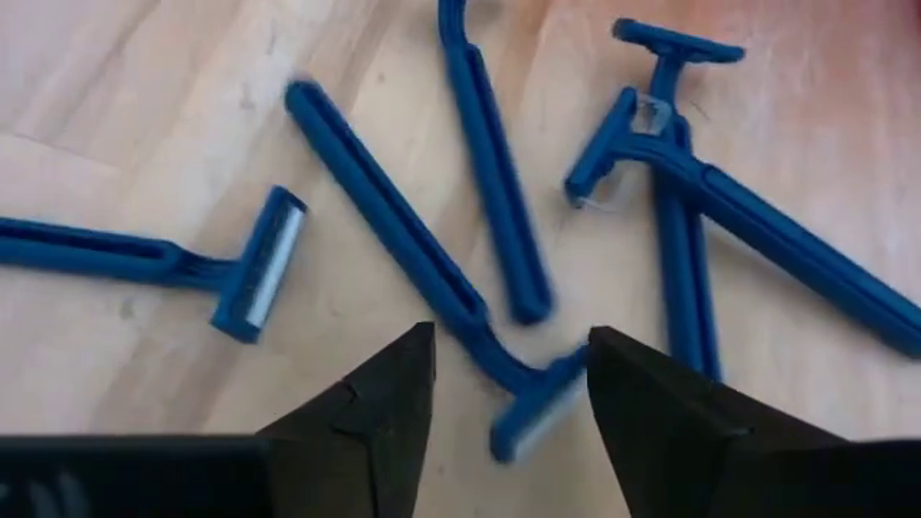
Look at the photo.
The arm's lateral step to align the jaws with the dark blue razor at x=525, y=278 is 6 millimetres right.
To line the gripper up with the dark blue razor at x=525, y=278 in its own frame, it must move 8 millimetres up.
The distance from the camera to the dark blue razor at x=525, y=278 is 124 millimetres.
